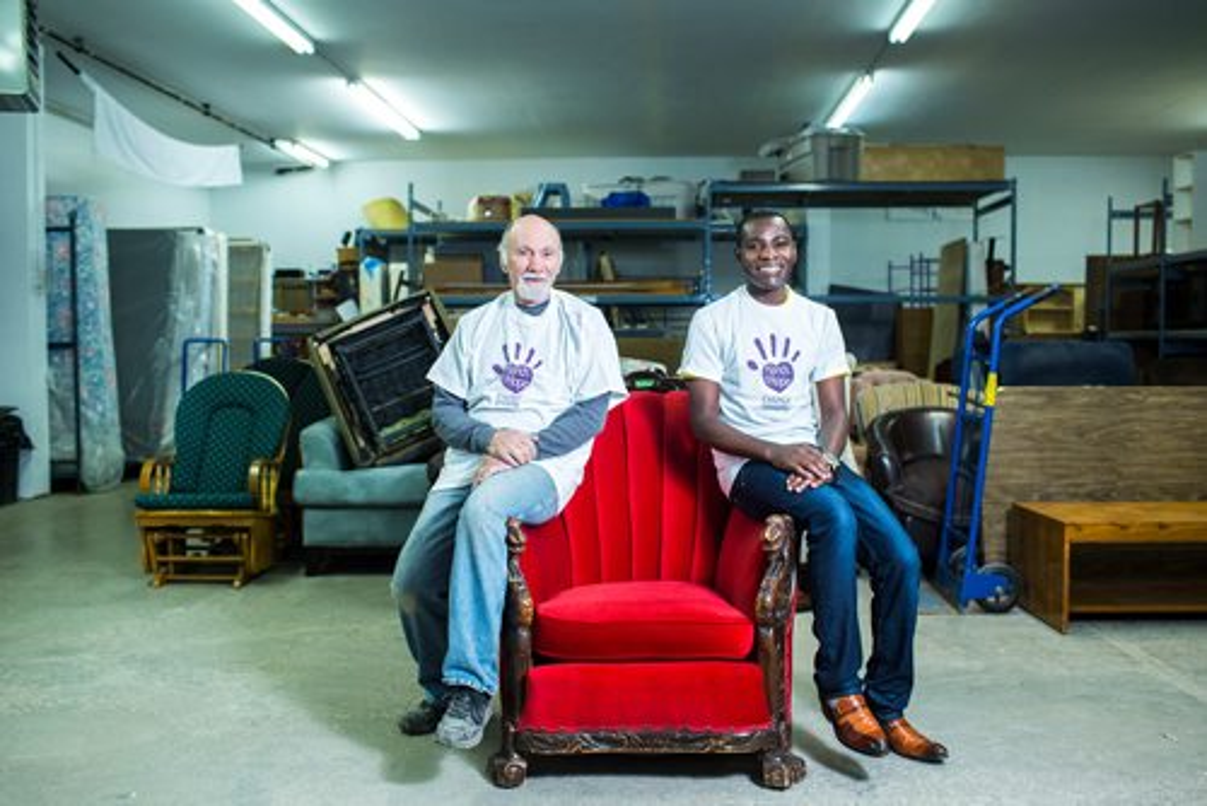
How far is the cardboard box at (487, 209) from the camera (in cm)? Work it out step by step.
Edges: (468, 208), (512, 208)
Actual size ≈ 36.4 cm
Size in the image = 512 - 468 = 44 px
Focal length ≈ 1040 px
Depth = focal length × actual size / size in the image = 1040 × 36.4 / 44 = 860.4 cm
